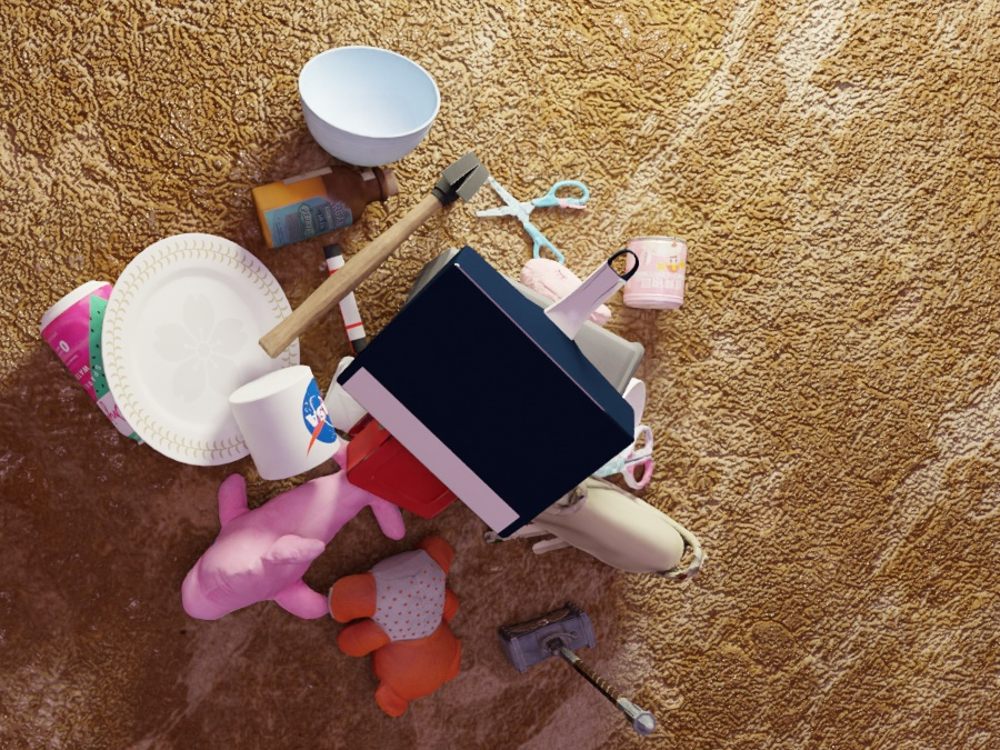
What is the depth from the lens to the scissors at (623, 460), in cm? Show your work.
Opposite edges: (648, 426), (601, 479)
Physical size across the view ~ 7.9 cm
Apparent size = sqrt((648 - 601)**2 + (479 - 426)**2) = 71 px
Focal length ~ 1020 px
Depth = focal length * physical size / apparent size = 1020 * 7.9 / 71 = 113.5 cm
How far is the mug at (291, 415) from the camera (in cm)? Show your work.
Opposite edges: (264, 375), (306, 471)
Physical size across the view ~ 11.2 cm
Apparent size = sqrt((306 - 264)**2 + (471 - 375)**2) = 105 px
Depth = focal length * physical size / apparent size = 1020 * 11.2 / 105 = 108.8 cm
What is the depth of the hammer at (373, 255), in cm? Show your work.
Opposite edges: (269, 355), (481, 162)
Physical size across the view ~ 30.7 cm
Apparent size = sqrt((481 - 269)**2 + (355 - 162)**2) = 287 px
Depth = focal length * physical size / apparent size = 1020 * 30.7 / 287 = 109.1 cm
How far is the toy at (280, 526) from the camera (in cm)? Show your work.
Opposite edges: (182, 605), (402, 514)
Physical size across the view ~ 25.5 cm
Apparent size = sqrt((402 - 182)**2 + (605 - 514)**2) = 238 px
Depth = focal length * physical size / apparent size = 1020 * 25.5 / 238 = 109.3 cm
